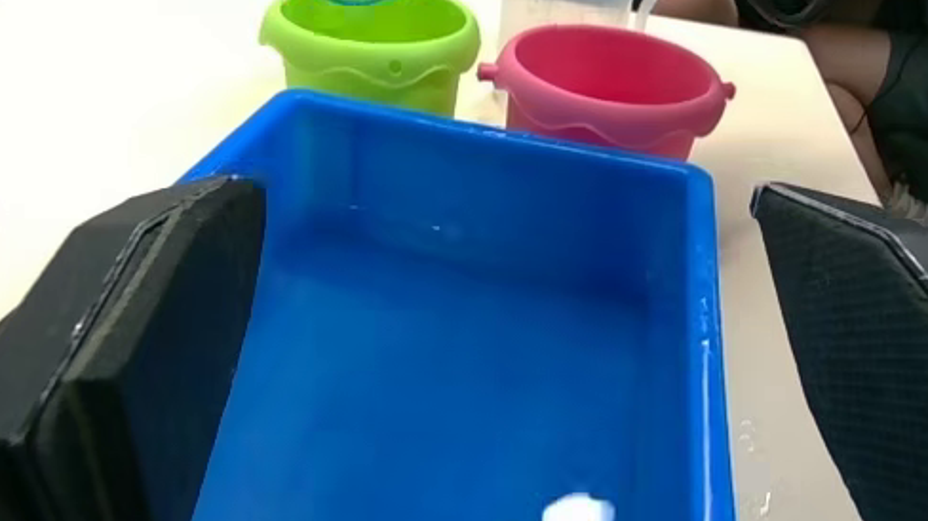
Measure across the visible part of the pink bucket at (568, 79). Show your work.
True span ~ 12.1 cm
Edge pixels: (482, 65), (725, 107)
Span in the image = sqrt((725 - 482)**2 + (107 - 65)**2) = 247 px
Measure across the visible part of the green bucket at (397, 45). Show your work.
True span ~ 10.9 cm
Edge pixels: (264, 19), (474, 60)
Span in the image = sqrt((474 - 264)**2 + (60 - 19)**2) = 214 px
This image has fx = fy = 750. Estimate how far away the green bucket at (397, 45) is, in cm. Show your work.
Distance = focal length * true span / span in the image = 750 * 10.9 / 214 = 38.2 cm
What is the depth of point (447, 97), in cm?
39.1
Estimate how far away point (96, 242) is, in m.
0.07
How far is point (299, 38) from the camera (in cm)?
37.6
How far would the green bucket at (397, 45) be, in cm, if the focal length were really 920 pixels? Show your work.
Distance = focal length * true span / span in the image = 920 * 10.9 / 214 = 46.9 cm
